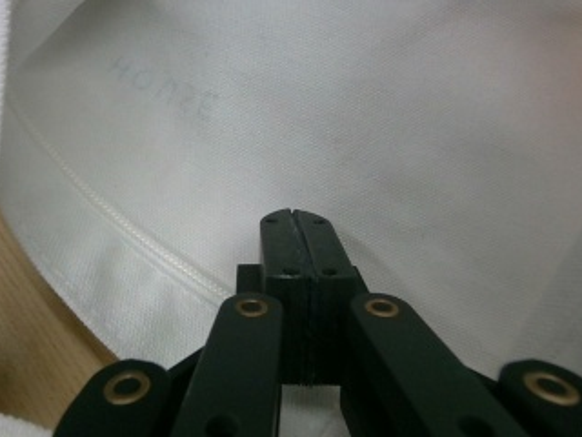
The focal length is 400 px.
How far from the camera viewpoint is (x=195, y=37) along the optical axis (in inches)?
6.17

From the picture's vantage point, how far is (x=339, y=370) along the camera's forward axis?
0.255 feet

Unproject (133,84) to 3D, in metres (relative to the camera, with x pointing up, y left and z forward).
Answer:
(0.057, 0.067, 0.161)

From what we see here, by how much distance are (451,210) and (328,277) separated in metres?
0.07

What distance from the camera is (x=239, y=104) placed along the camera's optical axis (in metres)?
0.15

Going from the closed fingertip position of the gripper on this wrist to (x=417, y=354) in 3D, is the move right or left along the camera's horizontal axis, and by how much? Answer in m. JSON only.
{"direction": "right", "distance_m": 0.019}

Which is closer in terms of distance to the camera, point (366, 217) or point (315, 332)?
point (315, 332)

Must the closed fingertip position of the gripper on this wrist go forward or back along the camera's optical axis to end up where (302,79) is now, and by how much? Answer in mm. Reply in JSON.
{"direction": "forward", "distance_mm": 37}

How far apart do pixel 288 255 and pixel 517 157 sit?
0.10 metres

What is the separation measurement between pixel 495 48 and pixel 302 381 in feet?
0.44

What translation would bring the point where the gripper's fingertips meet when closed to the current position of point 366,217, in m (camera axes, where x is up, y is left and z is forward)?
(0.009, -0.024, 0.012)

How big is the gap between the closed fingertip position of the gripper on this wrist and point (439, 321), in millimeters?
47

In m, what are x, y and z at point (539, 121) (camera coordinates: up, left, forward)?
(0.034, -0.085, 0.143)

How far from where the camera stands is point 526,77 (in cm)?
14.5

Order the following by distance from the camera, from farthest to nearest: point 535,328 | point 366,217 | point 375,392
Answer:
point 366,217, point 535,328, point 375,392

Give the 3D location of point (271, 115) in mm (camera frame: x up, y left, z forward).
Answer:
(39, 8, 149)

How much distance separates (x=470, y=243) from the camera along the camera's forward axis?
0.436 feet

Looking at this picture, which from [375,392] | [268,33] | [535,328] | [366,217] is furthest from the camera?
[268,33]

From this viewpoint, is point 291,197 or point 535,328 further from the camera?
point 291,197

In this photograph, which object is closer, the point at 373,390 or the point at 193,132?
the point at 373,390

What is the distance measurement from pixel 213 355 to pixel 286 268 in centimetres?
2.7

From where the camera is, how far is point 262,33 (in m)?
0.15

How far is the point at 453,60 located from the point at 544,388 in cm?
12.0

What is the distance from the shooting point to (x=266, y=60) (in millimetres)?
152

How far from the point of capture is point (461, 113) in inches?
5.61

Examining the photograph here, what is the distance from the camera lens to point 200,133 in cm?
15.4

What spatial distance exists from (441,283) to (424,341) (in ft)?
0.19
